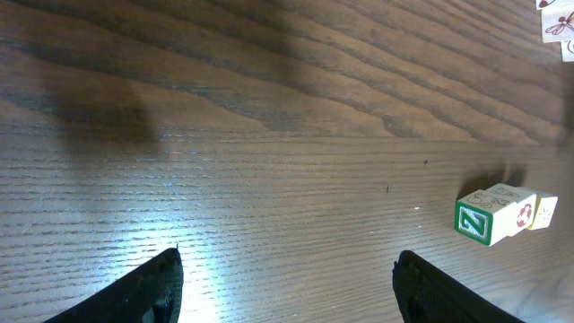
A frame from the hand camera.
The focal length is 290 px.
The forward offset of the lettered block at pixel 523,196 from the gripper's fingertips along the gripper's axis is thirteen centimetres.
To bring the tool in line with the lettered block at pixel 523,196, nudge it right.
